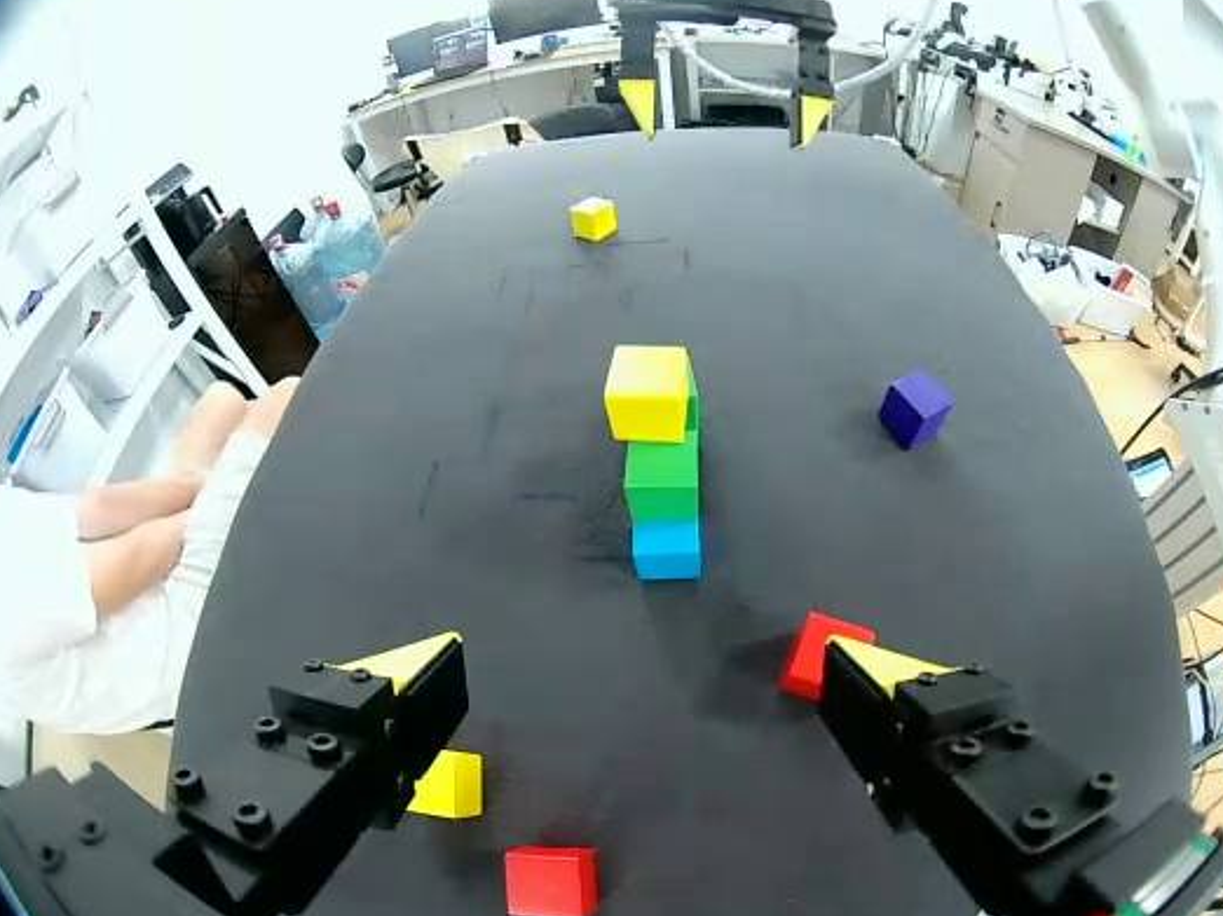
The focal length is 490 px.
**Question:** Considering only the image's vertical axis, to reach the blue cube @ (668, 547), which way does the yellow cube @ (647, 380) need to move?
A. down
B. up
**Answer:** A

**Question:** Imagine someone sliding the blue cube @ (668, 547) over to the purple cube @ (912, 411). Right or left, in the image?
A. left
B. right
**Answer:** B

**Question:** When the purple cube @ (912, 411) is moved to the yellow cube @ (647, 380), does it go right or left in the photo?
A. left
B. right
**Answer:** A

**Question:** In the camera view, which way is the purple cube @ (912, 411) from the red cube @ (549, 879): left or right?
A. right
B. left
**Answer:** A

**Question:** As seen in the frame, should the red cube @ (549, 879) be carried up or down to reach the yellow cube @ (647, 380)?
A. up
B. down
**Answer:** A

**Question:** Is the yellow cube @ (647, 380) less than 2 centimeters in width?
A. No
B. Yes
**Answer:** A

**Question:** What depth direction, closer to the camera or farther from it, takes the red cube @ (549, 879) to the blue cube @ (668, 547)?
A. closer
B. farther
**Answer:** B

